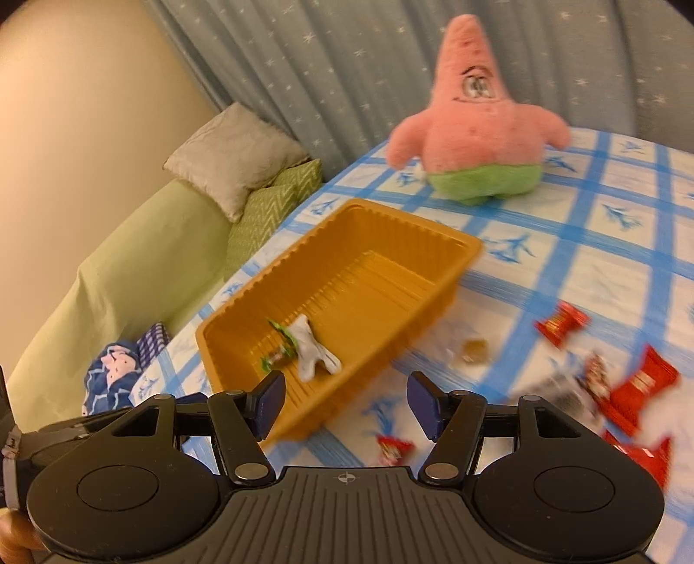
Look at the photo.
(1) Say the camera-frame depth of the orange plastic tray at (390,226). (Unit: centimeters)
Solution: 36.1 cm.
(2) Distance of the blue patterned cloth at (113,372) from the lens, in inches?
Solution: 34.2 in.
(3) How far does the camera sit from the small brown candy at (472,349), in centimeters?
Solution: 26.4 cm.
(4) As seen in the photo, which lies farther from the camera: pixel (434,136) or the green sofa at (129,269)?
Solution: The green sofa at (129,269).
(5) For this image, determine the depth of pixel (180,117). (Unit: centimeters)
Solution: 122.0 cm.
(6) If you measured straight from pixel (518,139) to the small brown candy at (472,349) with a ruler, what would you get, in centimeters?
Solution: 24.2 cm.
